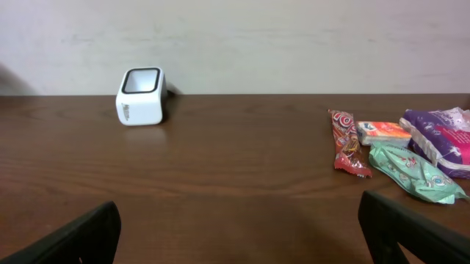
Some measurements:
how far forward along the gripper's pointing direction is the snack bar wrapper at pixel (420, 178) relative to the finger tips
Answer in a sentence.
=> The along-axis distance from the fingertips to the snack bar wrapper at pixel (420, 178) works out to 176 millimetres.
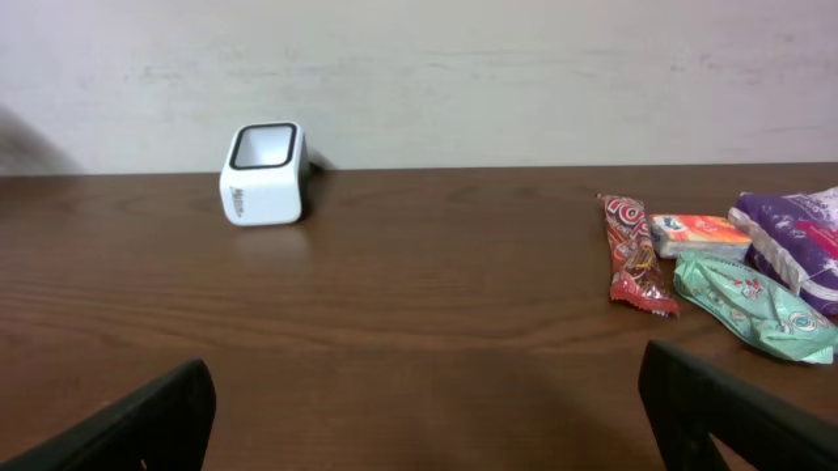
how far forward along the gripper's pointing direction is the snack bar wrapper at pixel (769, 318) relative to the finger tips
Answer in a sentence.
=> The along-axis distance from the fingertips to the snack bar wrapper at pixel (769, 318) works out to 171 millimetres.
